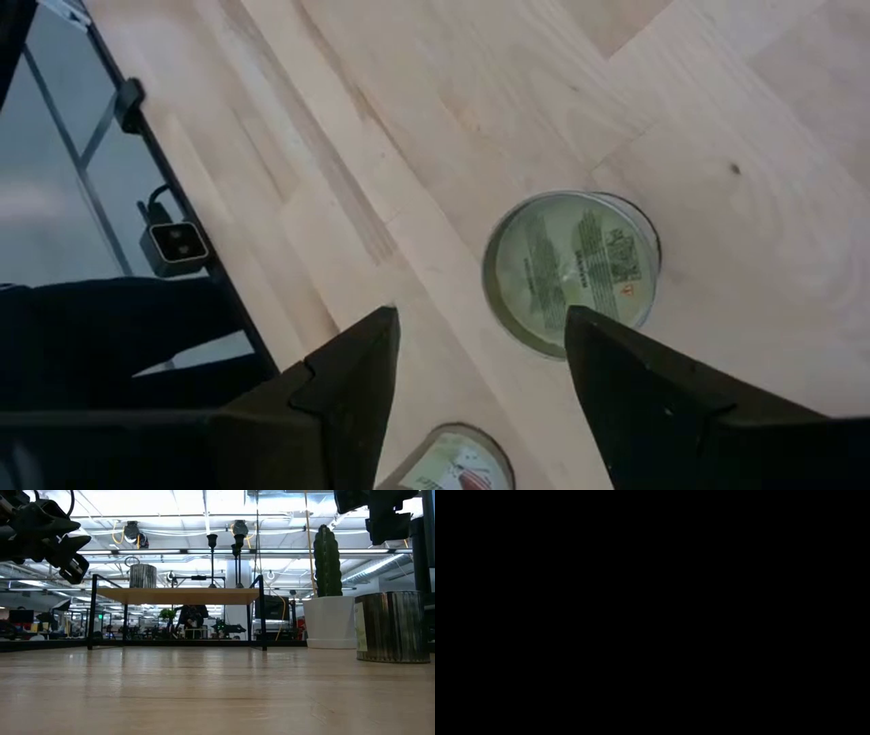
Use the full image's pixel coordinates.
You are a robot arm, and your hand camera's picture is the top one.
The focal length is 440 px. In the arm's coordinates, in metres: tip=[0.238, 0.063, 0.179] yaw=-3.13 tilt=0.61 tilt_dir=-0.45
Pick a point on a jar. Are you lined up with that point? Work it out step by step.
Jar: pixel (572, 273)
Spot straight below the gripper: (589, 268)
Gap right in the picture: about -0.007 m
Gap up in the picture: about -0.003 m
Picture right, in the arm's axes = (cos(yaw), sin(yaw)) = (cos(-3.13), sin(-3.13)) = (-1.000, -0.012)
Picture up, in the arm's axes = (-sin(yaw), cos(yaw)) = (0.012, -1.000)
Move = gap right * picture right + gap up * picture up = -0.007 * (-1.000, -0.012) + (-0.003) * (0.012, -1.000) = (0.007, 0.003) m
New position = tip + move = (0.238, 0.063) + (0.007, 0.003) = (0.245, 0.066) m
Length of the move = sqrt(0.007^2 + 0.003^2) = 0.008 m
Lined up (within 0.02 m)? 0.008 < 0.02, so yes
